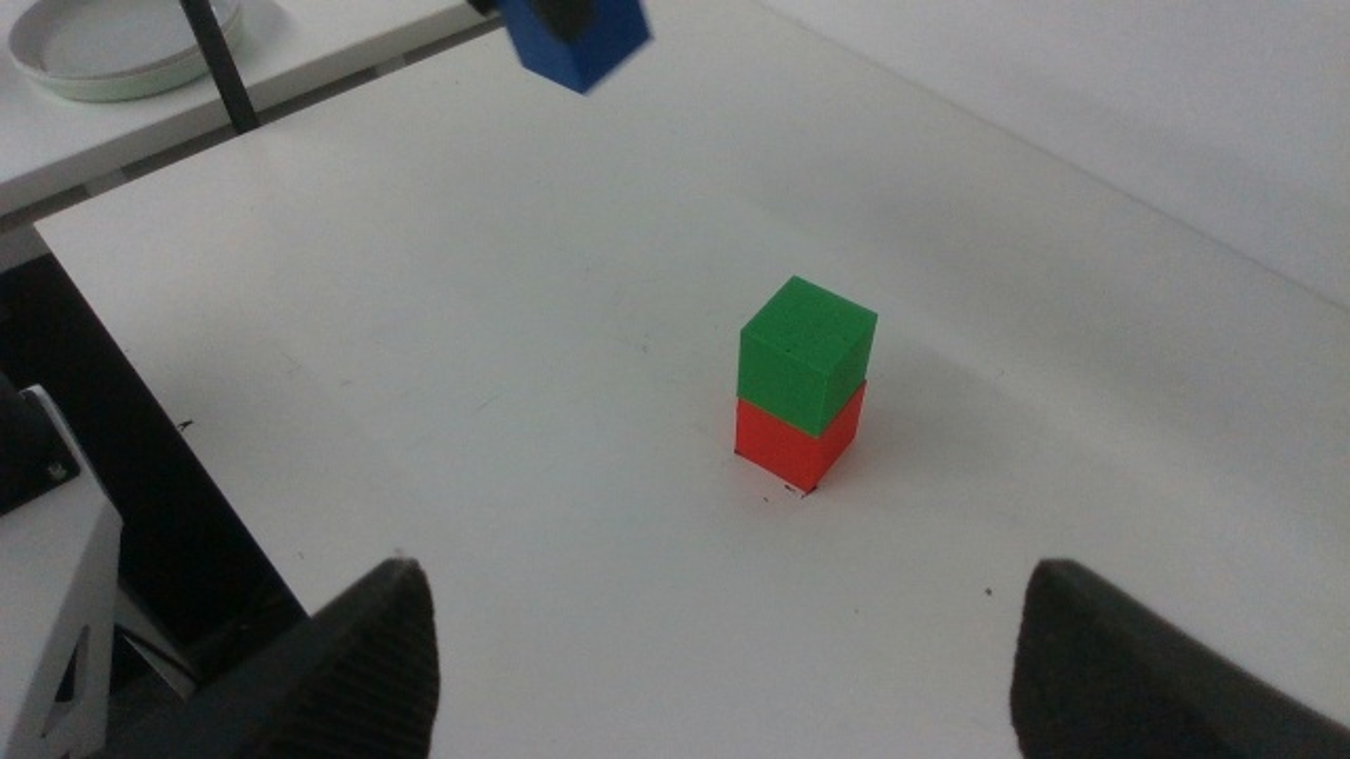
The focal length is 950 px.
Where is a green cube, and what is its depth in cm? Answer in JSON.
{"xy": [808, 334], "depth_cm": 46.1}
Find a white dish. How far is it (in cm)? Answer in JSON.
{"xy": [106, 51], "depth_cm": 80.3}
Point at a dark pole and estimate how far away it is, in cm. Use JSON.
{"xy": [207, 34], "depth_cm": 69.4}
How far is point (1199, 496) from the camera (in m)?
0.52
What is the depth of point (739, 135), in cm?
74.1
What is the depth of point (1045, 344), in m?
0.60
